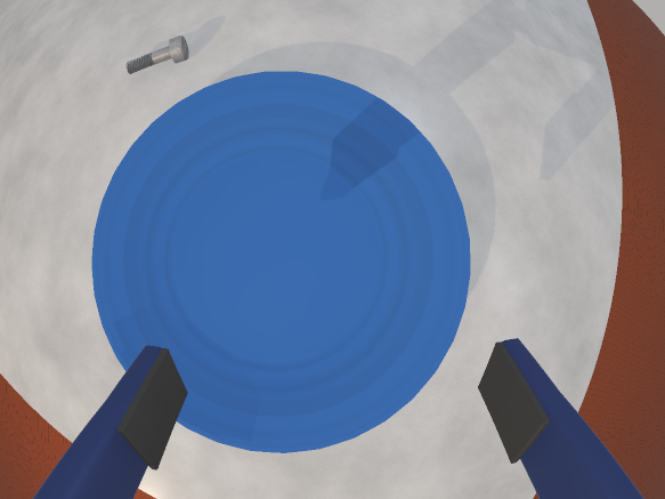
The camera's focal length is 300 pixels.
Please tell me the depth of the bolt near column 171, row 51 as seen from the camera.
A: 14.7 centimetres B: 9.2 centimetres
A
So how far away from us is the spot at column 603, row 421 in this picture?
A: 79.5 centimetres B: 113.2 centimetres
A
In this picture, how far from the camera is the plate near column 284, row 258?
A: 14.9 centimetres B: 9.5 centimetres C: 6.0 centimetres D: 3.8 centimetres
A
In the actual world, the bolt near column 171, row 51 is how far from the plate near column 284, row 258?
A: 25.5 centimetres B: 15.6 centimetres
B
So how far away from us is the spot at column 16, row 117 in this picture?
A: 10.1 centimetres B: 22.1 centimetres C: 14.9 centimetres D: 32.7 centimetres
C
Estimate depth: the spot at column 237, row 479.
A: 7.3 centimetres B: 13.7 centimetres
B
